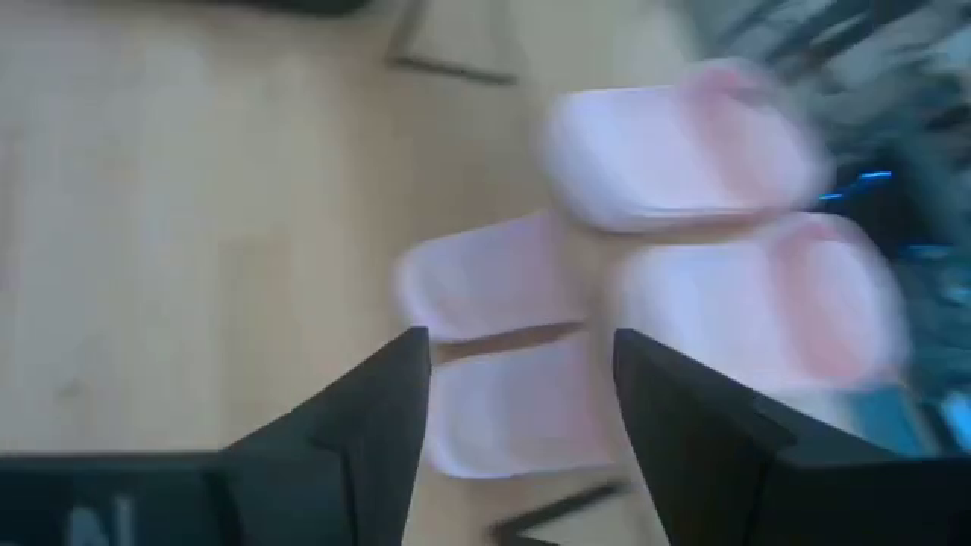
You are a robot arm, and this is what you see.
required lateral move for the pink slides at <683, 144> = right
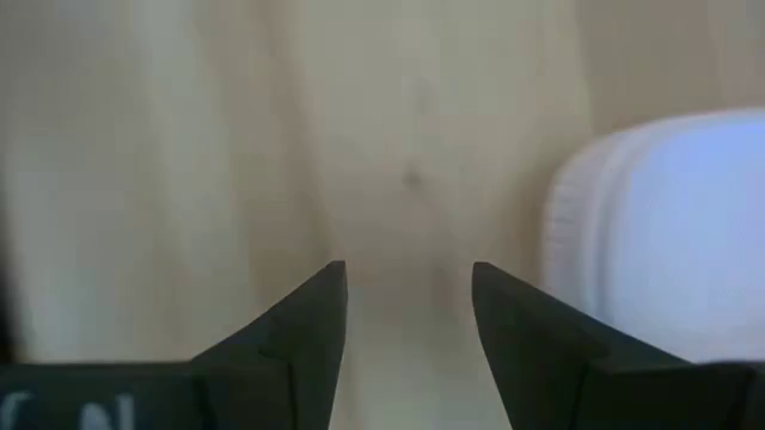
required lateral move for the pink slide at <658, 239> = right
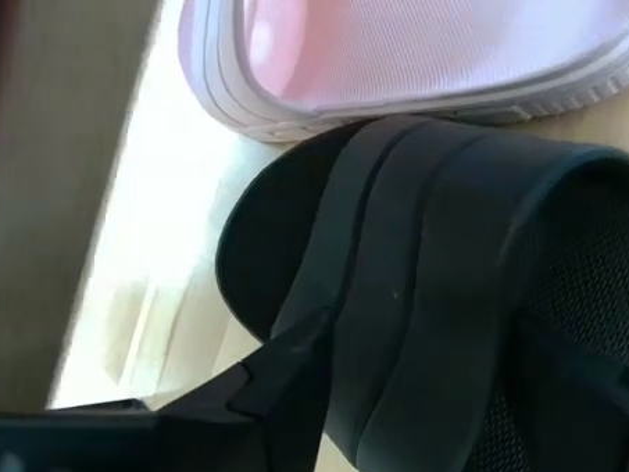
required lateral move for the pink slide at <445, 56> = right
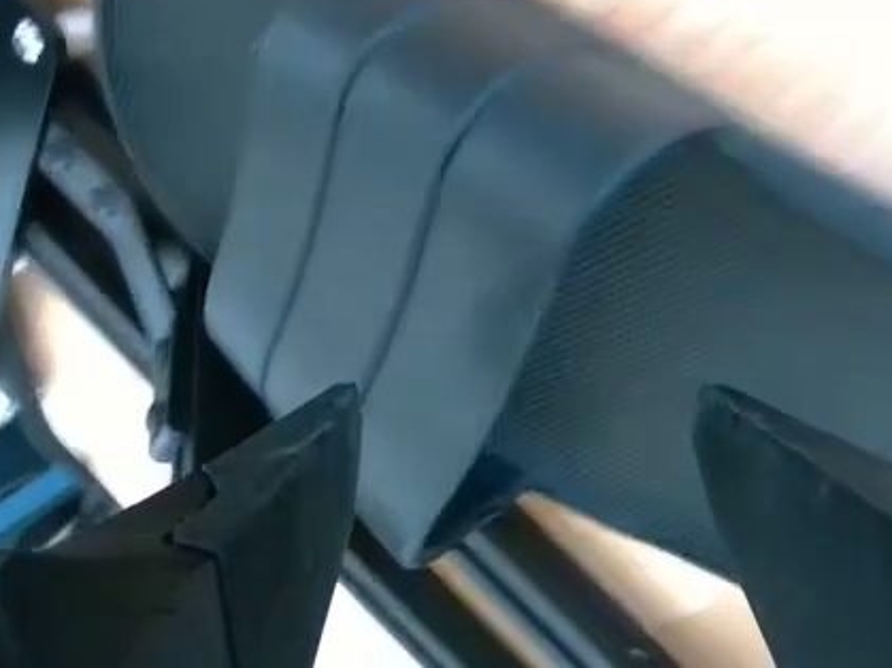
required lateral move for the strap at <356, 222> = left
